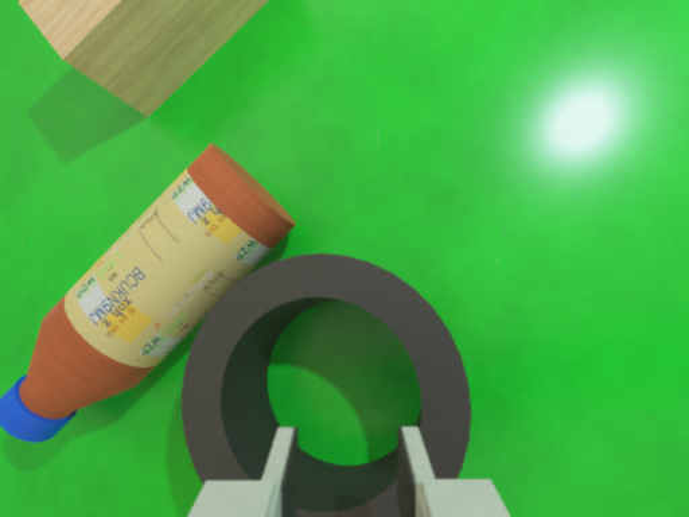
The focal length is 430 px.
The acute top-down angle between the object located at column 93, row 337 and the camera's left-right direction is 44°.
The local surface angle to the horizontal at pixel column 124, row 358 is 55°.
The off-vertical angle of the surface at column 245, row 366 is 0°.
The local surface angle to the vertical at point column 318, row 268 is 90°.
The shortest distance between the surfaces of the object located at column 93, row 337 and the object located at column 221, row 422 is 0.009 m.
